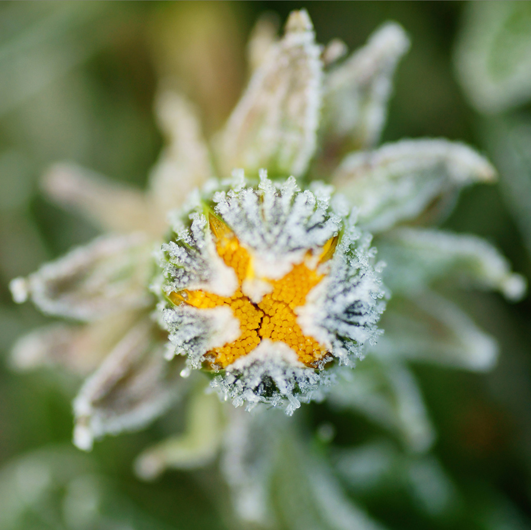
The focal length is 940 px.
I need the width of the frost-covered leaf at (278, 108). 5 mm.
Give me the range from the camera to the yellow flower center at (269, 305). 51 mm.
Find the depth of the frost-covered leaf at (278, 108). 63 mm.
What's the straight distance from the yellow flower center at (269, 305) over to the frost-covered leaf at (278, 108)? 17 mm.
